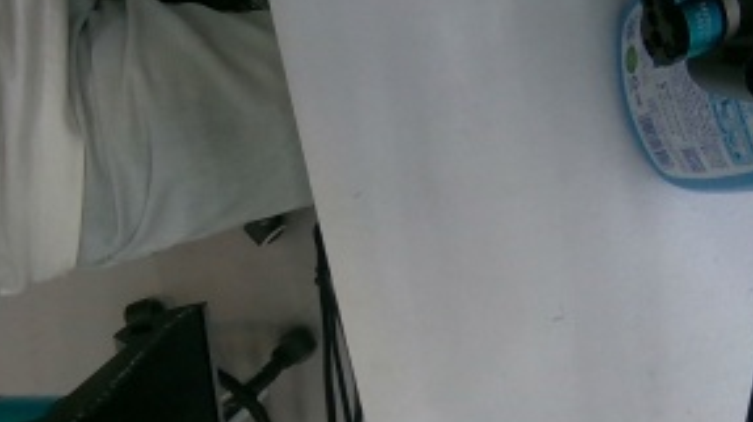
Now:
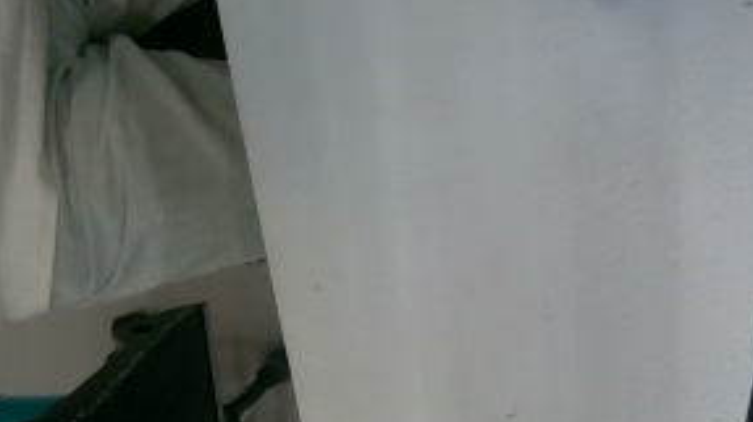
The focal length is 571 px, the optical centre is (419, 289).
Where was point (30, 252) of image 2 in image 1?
[58, 202]
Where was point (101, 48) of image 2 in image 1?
[116, 2]
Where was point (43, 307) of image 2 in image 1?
[70, 263]
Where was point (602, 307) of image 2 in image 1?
[643, 207]
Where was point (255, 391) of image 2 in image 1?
[272, 371]
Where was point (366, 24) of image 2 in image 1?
out of view
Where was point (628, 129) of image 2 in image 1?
hidden
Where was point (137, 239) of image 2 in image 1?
[163, 188]
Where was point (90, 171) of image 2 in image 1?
[115, 119]
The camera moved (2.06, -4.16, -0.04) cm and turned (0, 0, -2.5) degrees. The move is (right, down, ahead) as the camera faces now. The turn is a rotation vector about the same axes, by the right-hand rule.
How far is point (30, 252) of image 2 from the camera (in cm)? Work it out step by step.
In image 1: (58, 202)
Lens distortion: small
Without the rotation = (58, 202) rotated by (0, 0, 2.5) degrees = (62, 186)
Shift in y = 186 - 252 = -66 px
Pixels from centre = 186 - 289 = -103 px
Depth = (focal length · move down - pixels from centre · move ahead) / shift = (571 · (-4.16) - (-103) · (-0.04)) / (-66) = (-2375.36 - 4.12) / (-66) = -2379.48 / (-66) = 36.1 cm
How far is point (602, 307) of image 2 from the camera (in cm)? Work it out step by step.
In image 1: (643, 207)
Lens distortion: small
Without the rotation = (643, 207) rotated by (0, 0, 2.5) degrees = (646, 217)
Shift in y = 217 - 307 = -90 px
Pixels from centre = 217 - 289 = -72 px
Depth = (focal length · move down - pixels from centre · move ahead) / shift = (571 · (-4.16) - (-72) · (-0.04)) / (-90) = (-2375.36 - 2.88) / (-90) = -2378.24 / (-90) = 26.4 cm
